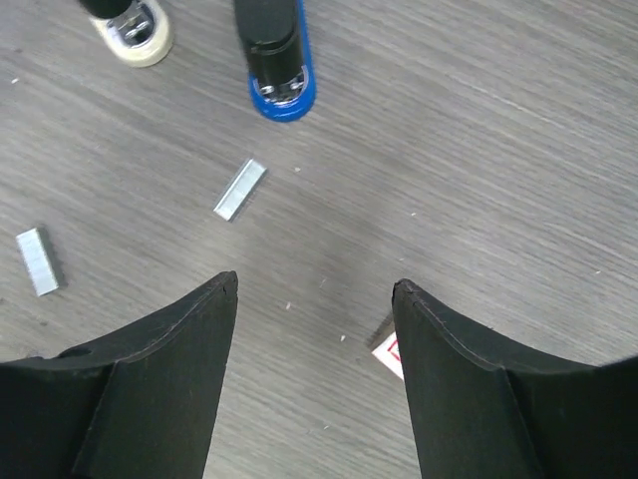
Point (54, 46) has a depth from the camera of 22 centimeters.
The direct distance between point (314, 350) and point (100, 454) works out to 16 centimeters.
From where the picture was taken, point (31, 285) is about 22 centimeters away.
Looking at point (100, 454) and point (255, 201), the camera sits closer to point (100, 454).
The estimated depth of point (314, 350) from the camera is 21 centimeters.
